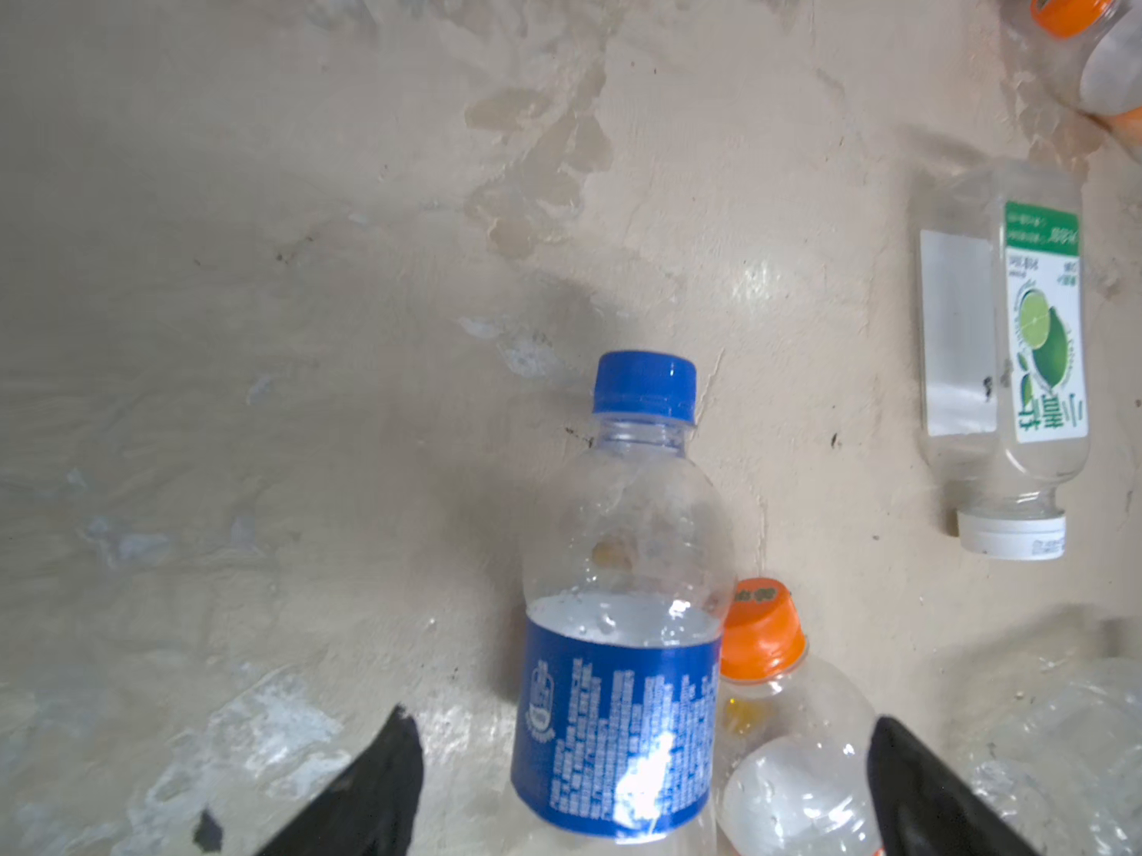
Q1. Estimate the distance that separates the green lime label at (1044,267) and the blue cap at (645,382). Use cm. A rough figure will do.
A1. 19 cm

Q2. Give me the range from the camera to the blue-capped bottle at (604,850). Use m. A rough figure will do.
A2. 0.13 m

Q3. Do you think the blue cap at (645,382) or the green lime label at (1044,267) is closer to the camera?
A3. the blue cap

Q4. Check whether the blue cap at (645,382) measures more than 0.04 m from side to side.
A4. no

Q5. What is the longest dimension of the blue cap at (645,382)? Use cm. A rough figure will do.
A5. 3 cm

